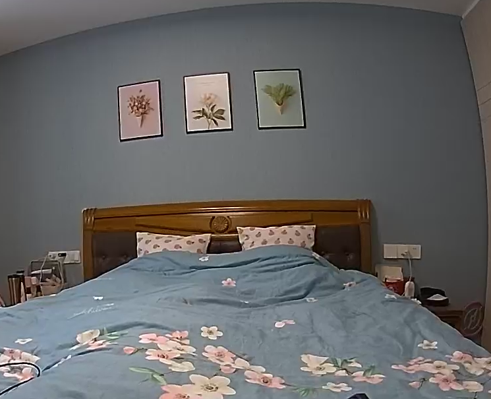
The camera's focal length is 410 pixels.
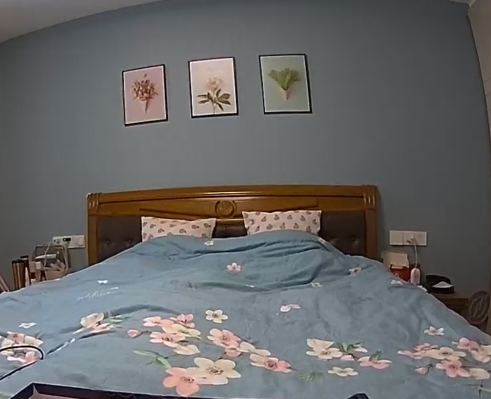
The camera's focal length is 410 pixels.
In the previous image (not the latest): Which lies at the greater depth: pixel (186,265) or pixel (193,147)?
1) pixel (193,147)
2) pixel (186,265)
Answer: 1) pixel (193,147)
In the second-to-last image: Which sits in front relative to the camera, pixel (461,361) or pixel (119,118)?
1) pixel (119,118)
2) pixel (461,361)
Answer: 2) pixel (461,361)
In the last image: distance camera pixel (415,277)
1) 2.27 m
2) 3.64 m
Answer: 1) 2.27 m
